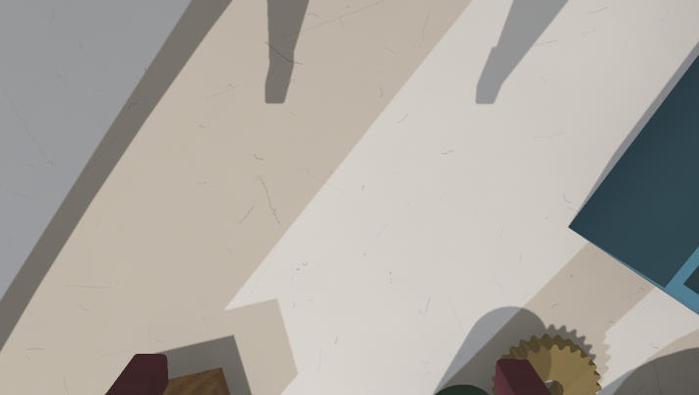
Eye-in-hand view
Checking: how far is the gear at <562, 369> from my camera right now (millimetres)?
228 mm

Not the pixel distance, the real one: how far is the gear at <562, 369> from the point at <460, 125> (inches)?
4.3 in

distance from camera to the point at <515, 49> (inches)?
8.2 in

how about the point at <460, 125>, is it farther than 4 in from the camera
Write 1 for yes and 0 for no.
1

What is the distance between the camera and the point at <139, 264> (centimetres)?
21.9 cm

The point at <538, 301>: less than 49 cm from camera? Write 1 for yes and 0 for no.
1

